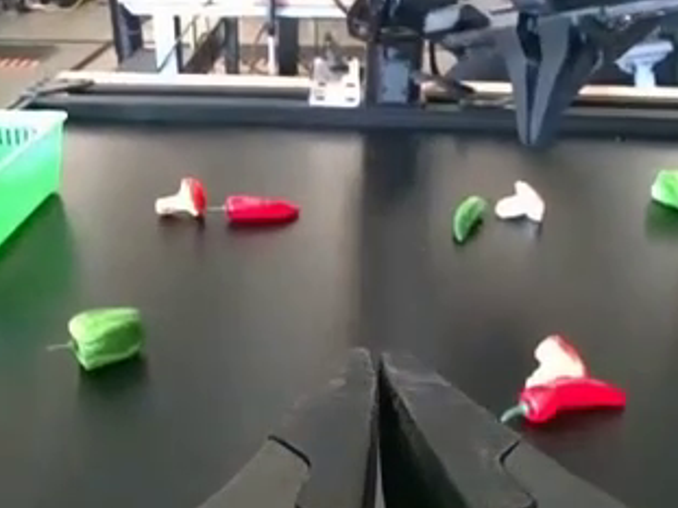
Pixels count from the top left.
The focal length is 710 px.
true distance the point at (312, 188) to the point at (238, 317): 186 mm.
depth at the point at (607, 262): 460 mm.
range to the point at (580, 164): 608 mm.
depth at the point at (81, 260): 446 mm.
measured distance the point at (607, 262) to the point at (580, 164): 172 mm.
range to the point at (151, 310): 397 mm.
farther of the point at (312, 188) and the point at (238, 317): The point at (312, 188).
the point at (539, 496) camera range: 63 mm.
